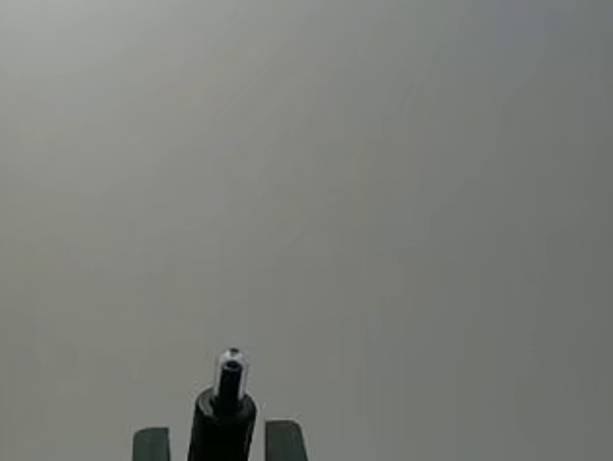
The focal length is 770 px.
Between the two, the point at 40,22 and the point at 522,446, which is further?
the point at 40,22

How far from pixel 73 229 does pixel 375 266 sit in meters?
0.284

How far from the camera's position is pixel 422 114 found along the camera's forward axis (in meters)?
0.479

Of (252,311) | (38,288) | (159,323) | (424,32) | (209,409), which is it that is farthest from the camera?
(38,288)

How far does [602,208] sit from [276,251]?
21.7 centimetres

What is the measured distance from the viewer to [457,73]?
0.463 m

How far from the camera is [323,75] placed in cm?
50.2

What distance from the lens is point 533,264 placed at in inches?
18.69

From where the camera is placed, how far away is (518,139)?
458mm

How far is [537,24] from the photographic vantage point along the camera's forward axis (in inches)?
17.11

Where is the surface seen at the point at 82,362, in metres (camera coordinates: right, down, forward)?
(-0.209, 0.124, 0.700)

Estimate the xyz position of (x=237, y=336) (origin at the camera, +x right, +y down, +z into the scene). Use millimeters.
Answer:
(-55, 83, 601)

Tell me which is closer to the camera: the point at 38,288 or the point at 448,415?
the point at 448,415

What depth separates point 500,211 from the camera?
0.475m

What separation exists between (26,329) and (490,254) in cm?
46.3

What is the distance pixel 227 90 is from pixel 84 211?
0.188 metres

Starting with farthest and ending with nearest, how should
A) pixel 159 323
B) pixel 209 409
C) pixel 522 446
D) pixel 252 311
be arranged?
pixel 159 323
pixel 252 311
pixel 522 446
pixel 209 409

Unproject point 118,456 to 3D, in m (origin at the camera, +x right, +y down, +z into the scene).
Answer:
(-0.178, 0.214, 0.712)

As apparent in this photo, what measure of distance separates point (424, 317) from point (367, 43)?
18.0cm

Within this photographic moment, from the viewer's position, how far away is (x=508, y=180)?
46.7 centimetres

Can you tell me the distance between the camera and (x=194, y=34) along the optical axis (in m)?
0.540

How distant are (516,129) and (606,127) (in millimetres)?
46
